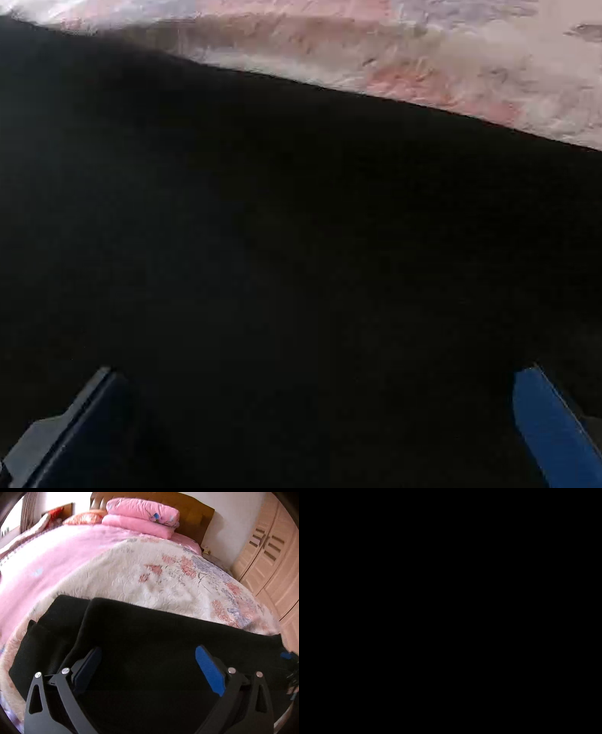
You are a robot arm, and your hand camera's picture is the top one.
Next, the distance between the point at column 147, row 59 and the point at column 442, row 458. Use m. 0.186 m
Give the depth of the point at column 40, row 250 relative to the camera. Use m. 0.144 m
What is the depth value of the point at column 178, row 42? Use m. 0.218 m
